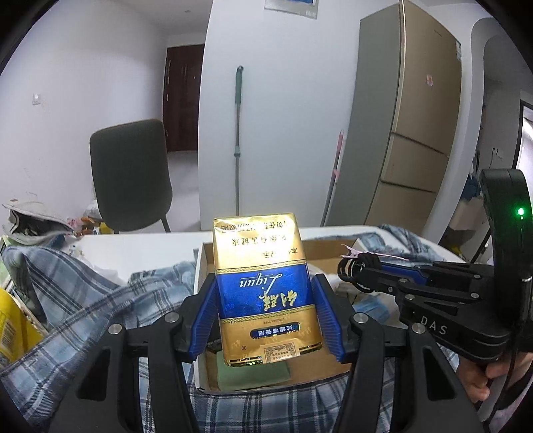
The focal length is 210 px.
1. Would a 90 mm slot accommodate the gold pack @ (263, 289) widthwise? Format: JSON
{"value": true}
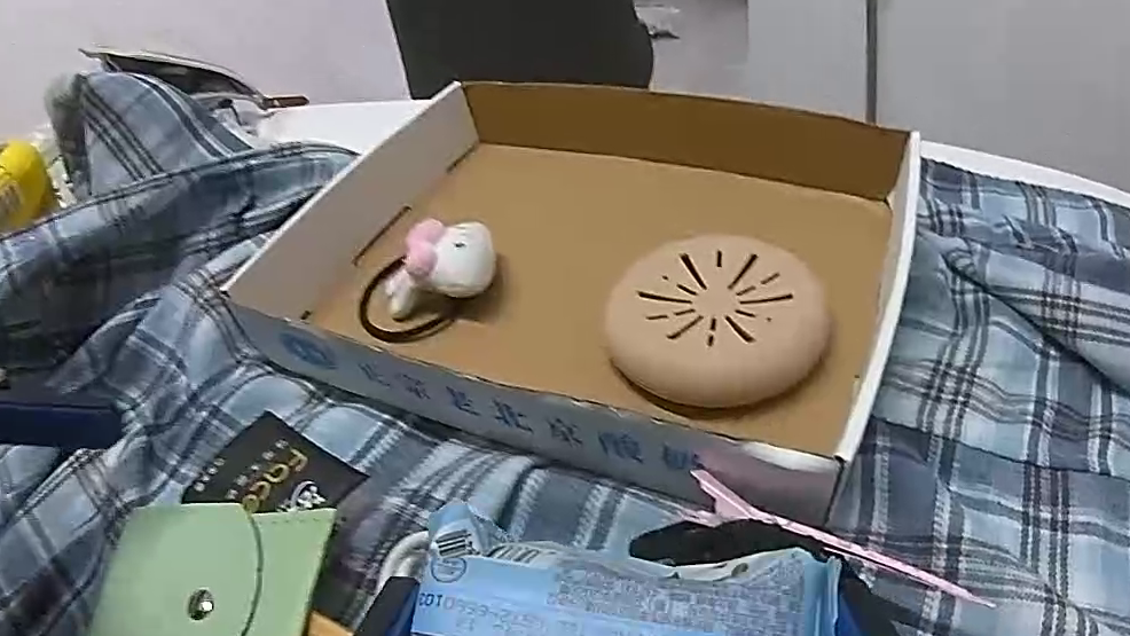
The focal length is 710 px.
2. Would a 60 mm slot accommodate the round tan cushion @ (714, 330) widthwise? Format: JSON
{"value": false}
